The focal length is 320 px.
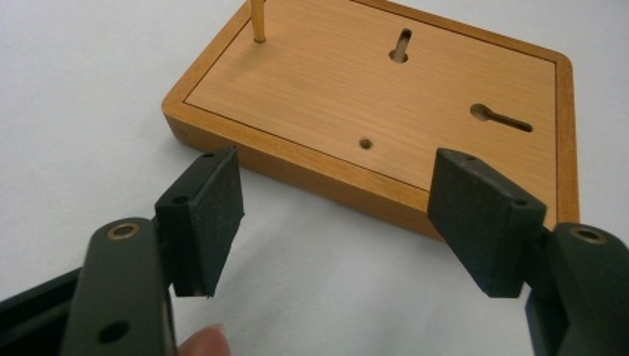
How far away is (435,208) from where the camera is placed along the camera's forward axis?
0.327 feet

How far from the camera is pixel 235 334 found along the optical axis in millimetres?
108

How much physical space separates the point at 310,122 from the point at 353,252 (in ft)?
0.183

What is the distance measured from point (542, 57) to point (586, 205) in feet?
0.257

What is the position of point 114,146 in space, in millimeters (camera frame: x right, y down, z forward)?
(-88, -14, 143)

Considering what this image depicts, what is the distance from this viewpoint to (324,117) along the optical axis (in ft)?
0.443

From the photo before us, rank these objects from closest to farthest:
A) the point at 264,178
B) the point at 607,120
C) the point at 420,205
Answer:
1. the point at 420,205
2. the point at 264,178
3. the point at 607,120

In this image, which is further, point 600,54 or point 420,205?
point 600,54

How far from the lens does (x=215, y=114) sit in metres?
0.131

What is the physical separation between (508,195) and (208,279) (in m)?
0.072

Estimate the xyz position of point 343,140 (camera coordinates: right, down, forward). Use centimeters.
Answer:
(1.2, -1.5, 13.0)

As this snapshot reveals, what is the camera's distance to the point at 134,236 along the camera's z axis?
0.066 m

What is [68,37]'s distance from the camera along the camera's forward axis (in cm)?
17.6

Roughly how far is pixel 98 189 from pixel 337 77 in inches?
4.45

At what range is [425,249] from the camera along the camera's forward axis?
0.426 feet

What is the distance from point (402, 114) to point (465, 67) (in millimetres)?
49

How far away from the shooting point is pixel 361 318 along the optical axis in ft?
0.375

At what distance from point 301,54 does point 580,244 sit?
13.0 cm

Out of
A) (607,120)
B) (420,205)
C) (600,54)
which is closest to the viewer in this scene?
(420,205)

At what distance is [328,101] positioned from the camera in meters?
0.140

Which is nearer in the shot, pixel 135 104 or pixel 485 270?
pixel 485 270

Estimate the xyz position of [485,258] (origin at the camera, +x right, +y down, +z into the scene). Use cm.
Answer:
(4.2, 2.0, 7.7)

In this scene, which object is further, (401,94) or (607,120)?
(607,120)
